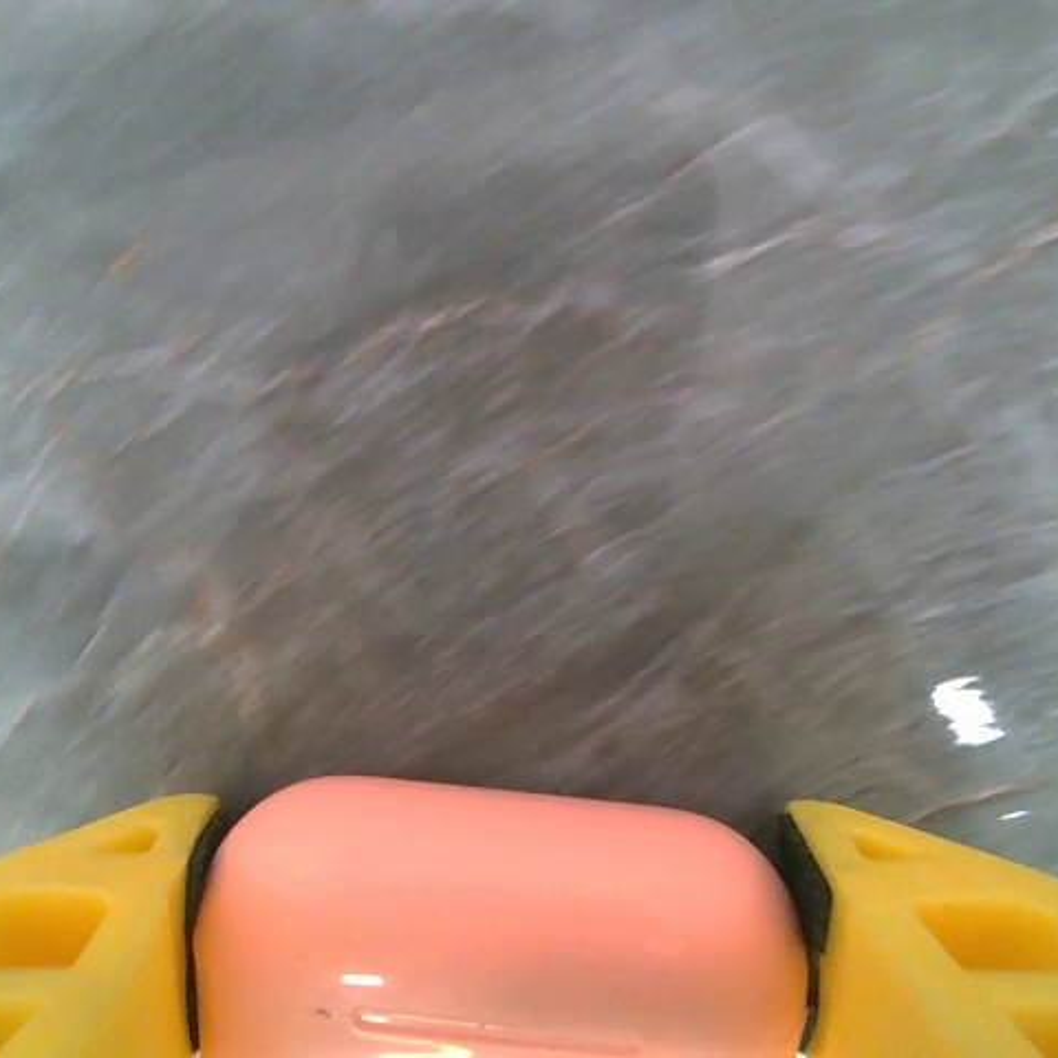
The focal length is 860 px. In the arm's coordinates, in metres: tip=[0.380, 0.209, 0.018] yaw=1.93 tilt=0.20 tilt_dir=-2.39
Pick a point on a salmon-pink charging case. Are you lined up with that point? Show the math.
Salmon-pink charging case: at (503, 951)
Spot straight below the gripper: (514, 845)
Error right in the picture: about 0.000 m
Error up in the picture: about 0.003 m
Picture right, in the arm's axes = (cos(yaw), sin(yaw)) = (cos(1.93), sin(1.93)) = (-0.352, 0.936)
Picture up, in the arm's axes = (-sin(yaw), cos(yaw)) = (-0.936, -0.352)
Move = error right * picture right + error up * picture up = 0.000 * (-0.352, 0.936) + 0.003 * (-0.936, -0.352) = (-0.003, -0.001) m
New position = tip + move = (0.380, 0.209) + (-0.003, -0.001) = (0.377, 0.208) m
Length of the move = sqrt((-0.003)^2 + (-0.001)^2) = 0.003 m
Lined up (within 0.02 m)? 0.003 < 0.02, so yes
